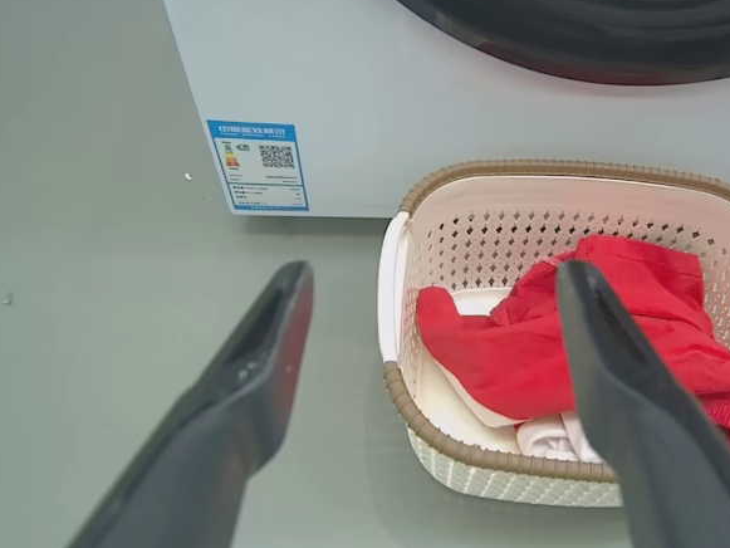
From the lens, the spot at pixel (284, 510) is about 47 cm away.
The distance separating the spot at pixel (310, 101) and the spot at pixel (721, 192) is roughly 33 cm.
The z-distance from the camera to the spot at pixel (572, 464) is 34 cm.
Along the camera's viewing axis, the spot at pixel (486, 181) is 47 cm out.
